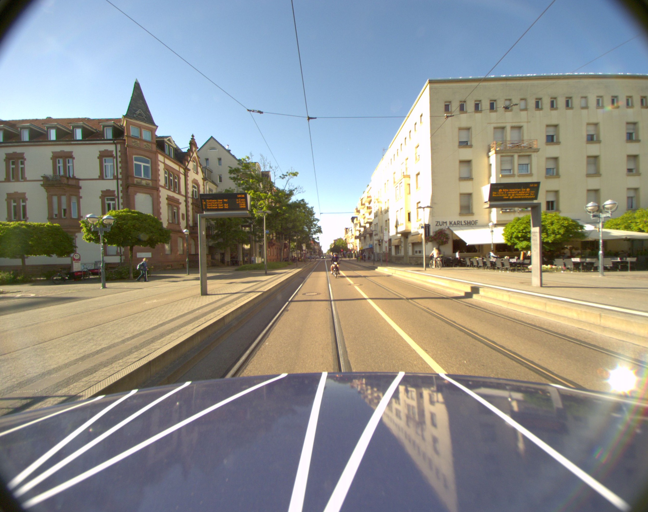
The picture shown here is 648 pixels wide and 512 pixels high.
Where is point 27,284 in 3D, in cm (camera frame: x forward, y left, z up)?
(1648, 2154, -185)

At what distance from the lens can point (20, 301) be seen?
9359 mm

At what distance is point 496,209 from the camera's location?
7.49 meters

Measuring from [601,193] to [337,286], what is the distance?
2989cm

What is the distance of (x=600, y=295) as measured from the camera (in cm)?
684

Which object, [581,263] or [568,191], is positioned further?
[568,191]

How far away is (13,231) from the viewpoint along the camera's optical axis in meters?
15.5

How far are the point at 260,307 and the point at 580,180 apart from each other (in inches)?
1293

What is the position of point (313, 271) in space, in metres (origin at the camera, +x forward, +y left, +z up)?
(22.91, 1.19, -1.34)

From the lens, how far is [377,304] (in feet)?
24.4

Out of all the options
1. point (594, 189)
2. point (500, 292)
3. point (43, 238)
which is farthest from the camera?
point (594, 189)

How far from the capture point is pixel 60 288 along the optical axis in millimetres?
13107

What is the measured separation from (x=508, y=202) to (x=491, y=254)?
1392 cm

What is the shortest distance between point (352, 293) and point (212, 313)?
551cm

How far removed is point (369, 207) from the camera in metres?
55.4

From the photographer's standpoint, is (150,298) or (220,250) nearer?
(150,298)

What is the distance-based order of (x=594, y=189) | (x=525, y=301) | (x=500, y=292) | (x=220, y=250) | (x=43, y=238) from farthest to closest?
(x=220, y=250) > (x=594, y=189) > (x=43, y=238) > (x=500, y=292) > (x=525, y=301)

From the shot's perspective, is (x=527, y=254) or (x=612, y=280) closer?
(x=612, y=280)

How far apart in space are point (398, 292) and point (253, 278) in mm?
9655

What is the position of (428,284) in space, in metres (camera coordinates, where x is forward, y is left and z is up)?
(10.77, -4.89, -1.23)

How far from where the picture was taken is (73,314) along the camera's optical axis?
683 cm

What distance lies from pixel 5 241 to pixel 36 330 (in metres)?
18.0

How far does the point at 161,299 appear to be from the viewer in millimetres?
8496
